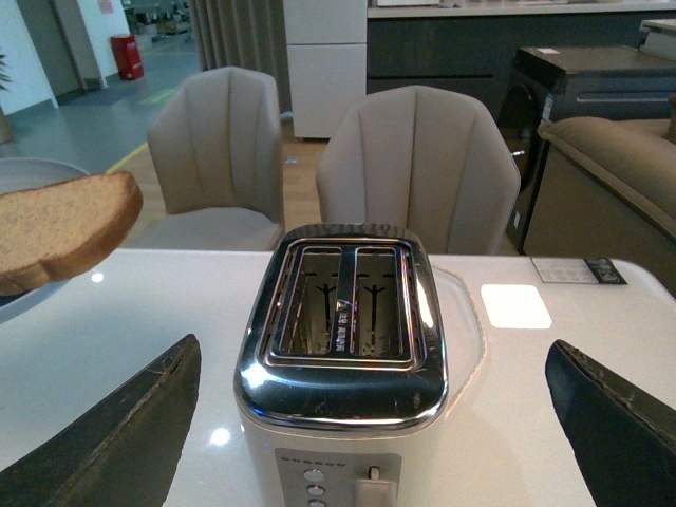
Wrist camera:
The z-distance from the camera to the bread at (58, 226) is 26.2 cm.
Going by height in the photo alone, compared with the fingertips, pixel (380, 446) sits lower.
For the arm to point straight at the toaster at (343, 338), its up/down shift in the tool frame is 14.4 cm down.
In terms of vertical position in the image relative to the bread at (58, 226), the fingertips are further down.
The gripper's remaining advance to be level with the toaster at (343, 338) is 17.2 cm.
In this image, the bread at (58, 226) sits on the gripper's left.
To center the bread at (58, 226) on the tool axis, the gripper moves 18.4 cm left and 4.4 cm down.
